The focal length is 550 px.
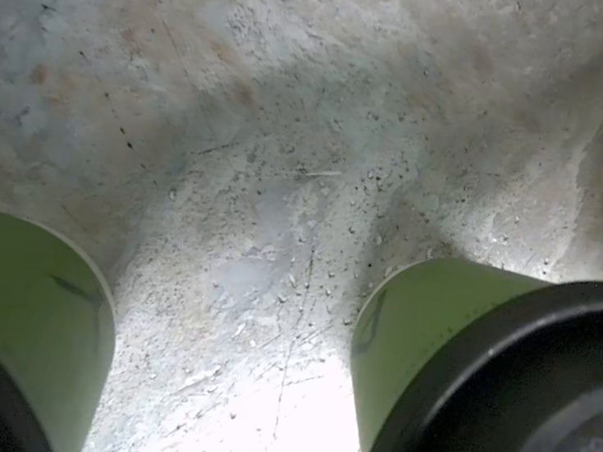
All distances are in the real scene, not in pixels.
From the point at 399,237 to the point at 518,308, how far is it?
0.11 m

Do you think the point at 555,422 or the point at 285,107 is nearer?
the point at 555,422

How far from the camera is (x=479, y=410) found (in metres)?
0.09

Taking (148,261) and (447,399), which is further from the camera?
(148,261)

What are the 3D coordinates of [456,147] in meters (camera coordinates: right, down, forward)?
(0.056, -0.026, 0.194)

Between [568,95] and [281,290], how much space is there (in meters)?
0.12

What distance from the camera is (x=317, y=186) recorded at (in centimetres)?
19.3

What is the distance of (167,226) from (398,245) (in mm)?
74

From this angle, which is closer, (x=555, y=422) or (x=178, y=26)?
(x=555, y=422)

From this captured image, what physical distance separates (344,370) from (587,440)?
13.0 centimetres

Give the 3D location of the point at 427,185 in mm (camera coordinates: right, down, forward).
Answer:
(45, -13, 195)

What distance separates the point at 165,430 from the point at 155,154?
0.09 m

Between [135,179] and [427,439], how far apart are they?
0.13m

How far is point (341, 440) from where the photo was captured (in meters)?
0.21

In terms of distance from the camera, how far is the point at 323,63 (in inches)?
7.42

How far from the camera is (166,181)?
0.19 m

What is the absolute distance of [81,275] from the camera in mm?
167

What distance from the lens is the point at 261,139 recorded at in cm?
19.1

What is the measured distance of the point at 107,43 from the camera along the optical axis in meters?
0.19

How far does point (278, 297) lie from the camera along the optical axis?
198 mm

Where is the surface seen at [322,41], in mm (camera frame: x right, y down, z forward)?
(8, -55, 188)
